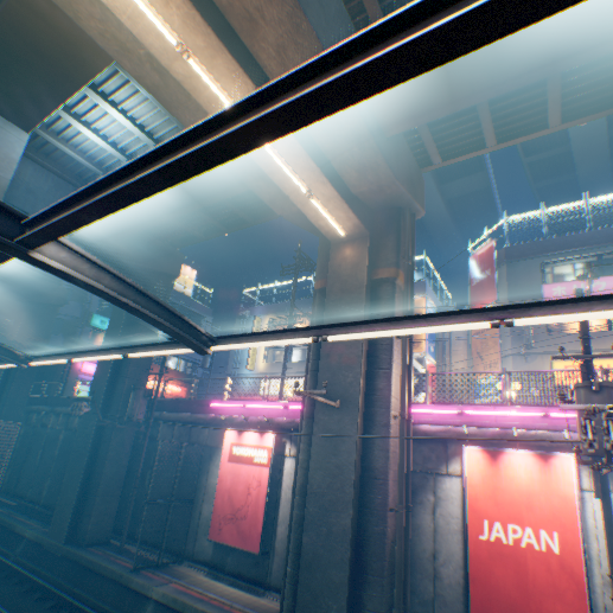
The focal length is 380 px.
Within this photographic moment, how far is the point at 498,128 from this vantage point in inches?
511

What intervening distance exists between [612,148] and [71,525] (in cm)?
4407

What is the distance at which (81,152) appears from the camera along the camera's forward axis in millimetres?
15554

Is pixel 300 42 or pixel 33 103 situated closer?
pixel 300 42

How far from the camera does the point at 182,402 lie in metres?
19.8

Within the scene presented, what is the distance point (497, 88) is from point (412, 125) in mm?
2136

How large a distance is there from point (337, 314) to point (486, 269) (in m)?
16.9

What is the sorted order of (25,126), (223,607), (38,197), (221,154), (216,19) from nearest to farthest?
(221,154)
(216,19)
(223,607)
(25,126)
(38,197)

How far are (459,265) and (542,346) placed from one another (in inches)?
1226

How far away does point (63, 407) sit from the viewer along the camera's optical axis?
25113mm

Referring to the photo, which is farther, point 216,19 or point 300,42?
point 300,42

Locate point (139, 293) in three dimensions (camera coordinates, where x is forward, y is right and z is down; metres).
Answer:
(5.56, -2.47, -0.17)

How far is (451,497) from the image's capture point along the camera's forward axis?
37.3 feet

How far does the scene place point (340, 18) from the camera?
951 cm

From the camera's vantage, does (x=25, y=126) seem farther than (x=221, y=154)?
Yes

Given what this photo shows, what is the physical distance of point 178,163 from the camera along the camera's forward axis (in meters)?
2.85

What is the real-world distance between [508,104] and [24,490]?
1323 inches

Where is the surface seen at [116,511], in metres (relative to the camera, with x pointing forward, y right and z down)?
(17.44, -9.16, 9.93)

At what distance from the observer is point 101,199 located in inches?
133

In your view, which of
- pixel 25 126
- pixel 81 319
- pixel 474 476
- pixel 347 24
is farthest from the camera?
pixel 81 319

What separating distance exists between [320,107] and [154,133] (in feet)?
46.9

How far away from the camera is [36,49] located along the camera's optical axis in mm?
9992

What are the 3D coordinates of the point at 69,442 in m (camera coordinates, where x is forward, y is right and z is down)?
(23.55, -15.31, 8.85)
